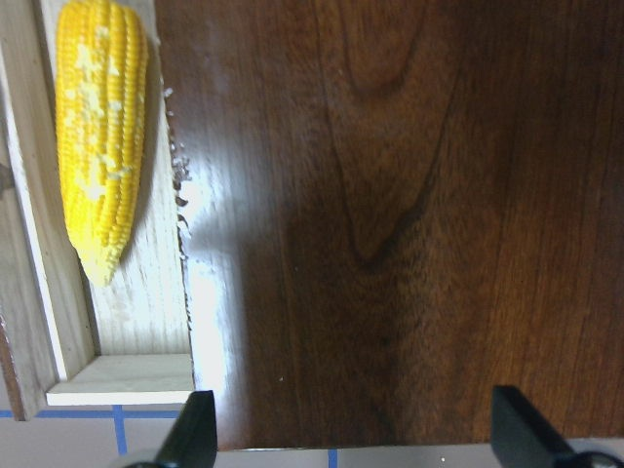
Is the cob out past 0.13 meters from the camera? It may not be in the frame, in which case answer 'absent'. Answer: Yep
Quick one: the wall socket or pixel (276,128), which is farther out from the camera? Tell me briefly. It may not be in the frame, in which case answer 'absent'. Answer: absent
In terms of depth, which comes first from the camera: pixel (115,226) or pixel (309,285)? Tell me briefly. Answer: Of pixel (115,226) and pixel (309,285), the shallower in depth is pixel (309,285).
